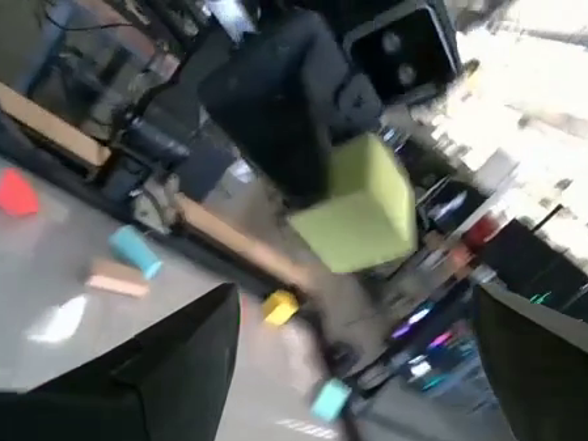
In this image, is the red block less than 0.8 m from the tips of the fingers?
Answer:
yep
